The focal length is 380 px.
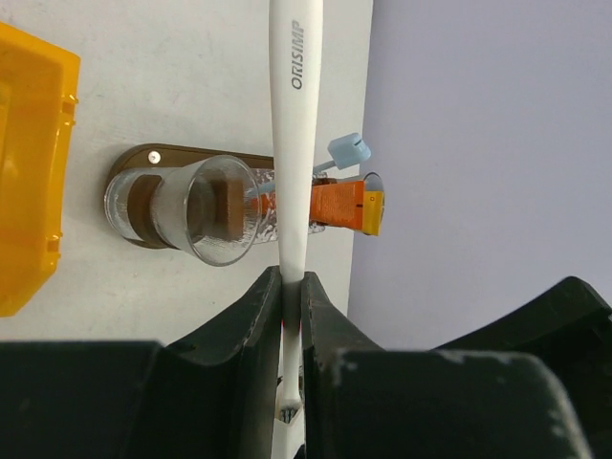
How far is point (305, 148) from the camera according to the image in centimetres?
11.0

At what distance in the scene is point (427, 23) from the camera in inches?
28.02

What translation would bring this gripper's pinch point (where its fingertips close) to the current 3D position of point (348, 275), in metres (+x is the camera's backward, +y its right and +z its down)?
(-0.615, 0.095, 0.068)

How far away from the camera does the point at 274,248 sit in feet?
1.82

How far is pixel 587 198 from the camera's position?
587 millimetres

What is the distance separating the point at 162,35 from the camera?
1.212 feet

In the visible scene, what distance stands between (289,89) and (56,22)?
0.30 m

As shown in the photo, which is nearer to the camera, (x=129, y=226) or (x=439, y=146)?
(x=129, y=226)

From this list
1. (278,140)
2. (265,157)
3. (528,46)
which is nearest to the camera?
(278,140)

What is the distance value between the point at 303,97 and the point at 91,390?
0.297 ft

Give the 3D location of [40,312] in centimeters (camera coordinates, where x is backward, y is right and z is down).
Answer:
(-30.6, -21.7, 6.4)

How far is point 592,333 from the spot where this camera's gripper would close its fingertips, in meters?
0.14

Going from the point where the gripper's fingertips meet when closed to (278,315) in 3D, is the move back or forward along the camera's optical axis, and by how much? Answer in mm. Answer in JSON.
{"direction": "back", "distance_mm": 54}

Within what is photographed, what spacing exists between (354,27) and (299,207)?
679mm

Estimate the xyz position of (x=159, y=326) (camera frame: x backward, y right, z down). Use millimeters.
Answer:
(-403, -156, 100)

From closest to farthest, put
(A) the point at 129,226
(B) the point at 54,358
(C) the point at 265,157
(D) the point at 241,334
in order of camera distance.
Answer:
(B) the point at 54,358 < (D) the point at 241,334 < (A) the point at 129,226 < (C) the point at 265,157

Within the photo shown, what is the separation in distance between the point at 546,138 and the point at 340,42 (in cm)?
38.0

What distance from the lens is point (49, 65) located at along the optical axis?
22.8cm

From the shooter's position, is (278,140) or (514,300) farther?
(514,300)

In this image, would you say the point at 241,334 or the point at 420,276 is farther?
the point at 420,276

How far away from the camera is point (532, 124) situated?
62.5 cm

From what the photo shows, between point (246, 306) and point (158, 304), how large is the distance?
1.094 feet

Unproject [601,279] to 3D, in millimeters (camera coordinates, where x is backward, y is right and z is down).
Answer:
(-581, 465, 72)

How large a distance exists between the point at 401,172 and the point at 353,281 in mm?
249

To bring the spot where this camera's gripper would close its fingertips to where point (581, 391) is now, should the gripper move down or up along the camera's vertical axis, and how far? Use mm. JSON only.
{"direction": "down", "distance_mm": 52}

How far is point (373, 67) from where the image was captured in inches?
30.39

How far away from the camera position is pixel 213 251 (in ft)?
0.98
